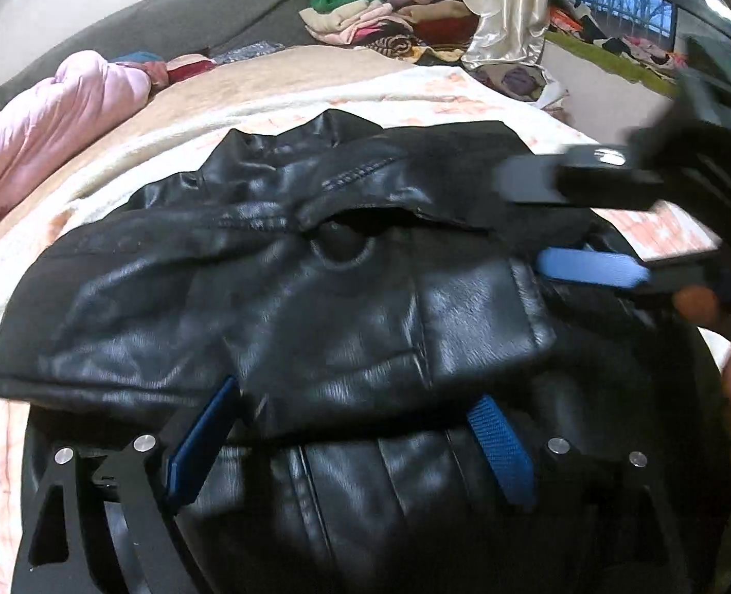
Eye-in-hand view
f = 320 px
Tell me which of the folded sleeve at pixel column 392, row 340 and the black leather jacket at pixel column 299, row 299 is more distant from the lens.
The black leather jacket.
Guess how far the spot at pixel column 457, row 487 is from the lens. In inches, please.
Approximately 3.7 in.
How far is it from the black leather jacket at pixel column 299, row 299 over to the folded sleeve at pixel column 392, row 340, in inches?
Approximately 1.8 in.
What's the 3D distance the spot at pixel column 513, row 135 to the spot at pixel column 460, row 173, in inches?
Approximately 4.9 in.
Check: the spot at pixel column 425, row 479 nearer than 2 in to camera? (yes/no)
No.
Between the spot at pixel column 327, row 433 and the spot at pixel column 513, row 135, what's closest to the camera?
The spot at pixel column 327, row 433.
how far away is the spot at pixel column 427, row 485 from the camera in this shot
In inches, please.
Approximately 3.8 in.
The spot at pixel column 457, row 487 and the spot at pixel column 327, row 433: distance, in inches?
Approximately 2.0 in.
